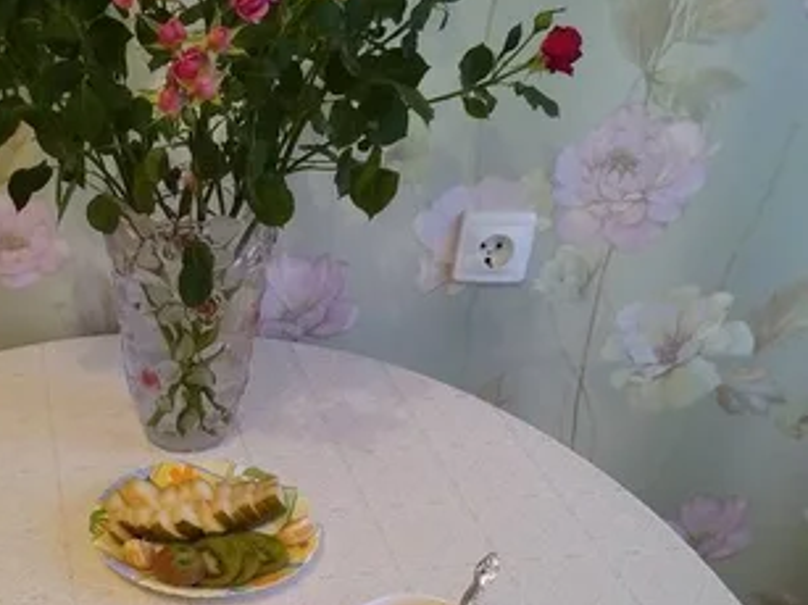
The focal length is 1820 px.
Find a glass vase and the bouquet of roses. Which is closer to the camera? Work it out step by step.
Glass vase: pixel (182, 335), depth ≈ 154.6 cm
Bouquet of roses: pixel (211, 14), depth ≈ 128.0 cm
Compare the depths: 128.0 < 154.6
Closer: bouquet of roses
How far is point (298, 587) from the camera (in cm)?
141.3
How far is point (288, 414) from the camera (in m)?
1.669
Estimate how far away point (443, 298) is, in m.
1.911
